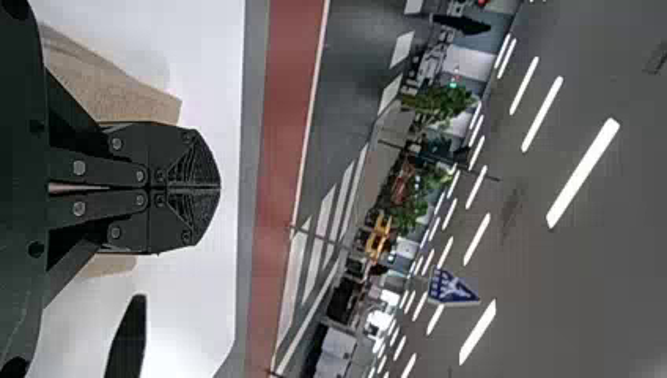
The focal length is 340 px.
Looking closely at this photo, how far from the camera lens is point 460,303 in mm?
3093

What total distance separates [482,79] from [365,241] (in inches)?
306.54

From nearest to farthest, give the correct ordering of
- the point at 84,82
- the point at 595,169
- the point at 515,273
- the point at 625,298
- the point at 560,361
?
the point at 84,82 < the point at 625,298 < the point at 560,361 < the point at 595,169 < the point at 515,273

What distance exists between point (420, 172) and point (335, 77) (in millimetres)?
8668

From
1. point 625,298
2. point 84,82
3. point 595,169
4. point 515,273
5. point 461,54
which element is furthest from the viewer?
point 461,54

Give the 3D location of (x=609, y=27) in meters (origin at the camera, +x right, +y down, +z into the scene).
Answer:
(3.414, -1.979, 4.176)

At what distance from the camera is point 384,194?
10678 millimetres

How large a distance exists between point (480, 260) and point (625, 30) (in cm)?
385.4

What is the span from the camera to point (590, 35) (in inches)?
185.61

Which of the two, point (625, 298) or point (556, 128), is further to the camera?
point (556, 128)

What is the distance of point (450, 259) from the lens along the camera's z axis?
825.5cm

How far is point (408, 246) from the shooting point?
39.791 feet

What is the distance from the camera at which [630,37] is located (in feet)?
11.760

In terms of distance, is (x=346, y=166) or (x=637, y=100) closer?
(x=637, y=100)

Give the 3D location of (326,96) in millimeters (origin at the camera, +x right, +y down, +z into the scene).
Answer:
(-76, -949, 3569)

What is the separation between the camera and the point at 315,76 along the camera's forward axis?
3.113 meters

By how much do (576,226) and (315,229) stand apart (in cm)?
313.4

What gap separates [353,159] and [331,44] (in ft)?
9.332

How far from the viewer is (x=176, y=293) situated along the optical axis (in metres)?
0.506

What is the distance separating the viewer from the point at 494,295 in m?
4.794

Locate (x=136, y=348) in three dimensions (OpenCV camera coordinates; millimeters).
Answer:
(-176, 144, 301)

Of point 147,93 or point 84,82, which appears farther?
point 147,93

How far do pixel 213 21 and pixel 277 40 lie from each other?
2.077 metres
